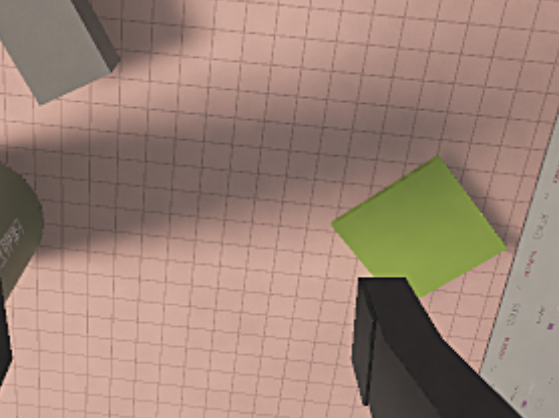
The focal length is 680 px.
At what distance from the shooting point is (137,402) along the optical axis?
388mm

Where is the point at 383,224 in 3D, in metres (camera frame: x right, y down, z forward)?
(0.048, 0.006, 0.330)

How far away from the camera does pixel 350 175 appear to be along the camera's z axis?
0.322 meters

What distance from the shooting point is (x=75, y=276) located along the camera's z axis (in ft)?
1.138

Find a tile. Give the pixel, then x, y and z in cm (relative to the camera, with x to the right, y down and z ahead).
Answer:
(421, 230), at (6.6, 0.9, 33.2)

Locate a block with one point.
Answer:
(47,25)

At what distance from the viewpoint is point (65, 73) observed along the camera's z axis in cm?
27.4

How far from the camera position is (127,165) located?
12.49 inches

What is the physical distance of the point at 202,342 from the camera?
1.207 ft

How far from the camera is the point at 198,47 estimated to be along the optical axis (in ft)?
0.952

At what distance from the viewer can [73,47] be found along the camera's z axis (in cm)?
26.8
